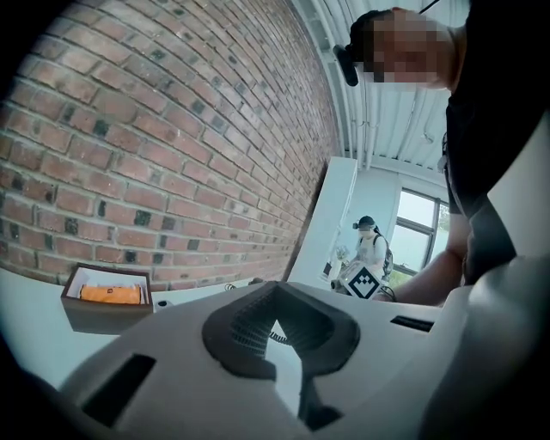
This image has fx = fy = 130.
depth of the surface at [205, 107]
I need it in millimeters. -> approx. 298 millimeters
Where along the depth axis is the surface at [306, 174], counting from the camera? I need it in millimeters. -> approx. 991 millimeters
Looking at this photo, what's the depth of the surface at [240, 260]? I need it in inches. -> approx. 25.3 inches
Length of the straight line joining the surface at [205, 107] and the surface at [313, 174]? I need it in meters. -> approx. 0.986 meters
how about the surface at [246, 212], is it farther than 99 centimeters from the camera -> no
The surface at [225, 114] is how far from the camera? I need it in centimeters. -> approx. 35.6 centimeters
